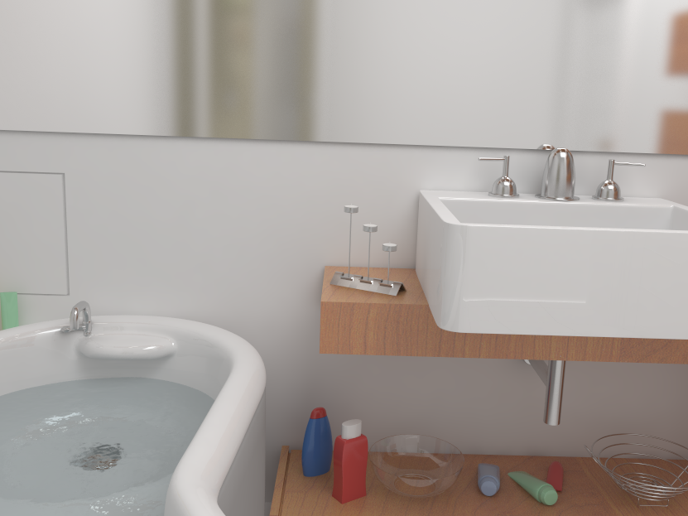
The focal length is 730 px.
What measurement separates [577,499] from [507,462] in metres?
0.23

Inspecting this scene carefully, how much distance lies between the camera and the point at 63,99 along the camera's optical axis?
1893mm

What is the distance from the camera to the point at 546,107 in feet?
6.22

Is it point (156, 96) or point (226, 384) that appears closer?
point (226, 384)

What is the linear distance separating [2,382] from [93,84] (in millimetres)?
769

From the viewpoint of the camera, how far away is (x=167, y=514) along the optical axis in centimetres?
110

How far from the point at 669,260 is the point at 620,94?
24.9 inches

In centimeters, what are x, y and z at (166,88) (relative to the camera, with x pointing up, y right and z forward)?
(44, -45, 189)

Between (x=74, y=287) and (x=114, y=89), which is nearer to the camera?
(x=114, y=89)

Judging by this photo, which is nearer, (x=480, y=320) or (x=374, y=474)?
(x=480, y=320)

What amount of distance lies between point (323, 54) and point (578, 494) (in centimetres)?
131

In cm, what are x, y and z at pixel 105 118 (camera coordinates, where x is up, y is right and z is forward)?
(36, -62, 190)

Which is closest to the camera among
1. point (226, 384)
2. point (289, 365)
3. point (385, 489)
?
point (226, 384)

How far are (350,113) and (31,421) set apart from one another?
105 cm

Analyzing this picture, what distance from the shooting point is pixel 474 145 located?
192 centimetres

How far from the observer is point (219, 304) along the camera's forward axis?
2.02m

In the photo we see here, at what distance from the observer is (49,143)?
75.9 inches

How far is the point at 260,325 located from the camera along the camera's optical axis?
6.67 feet

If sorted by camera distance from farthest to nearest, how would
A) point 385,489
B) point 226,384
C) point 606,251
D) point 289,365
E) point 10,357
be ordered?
point 289,365
point 385,489
point 10,357
point 226,384
point 606,251

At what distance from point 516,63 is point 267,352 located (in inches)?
40.2

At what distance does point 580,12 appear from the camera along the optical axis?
1.84 meters

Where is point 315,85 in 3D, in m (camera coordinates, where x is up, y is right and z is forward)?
(0.44, -0.07, 1.89)

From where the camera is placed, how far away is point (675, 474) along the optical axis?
6.65 ft
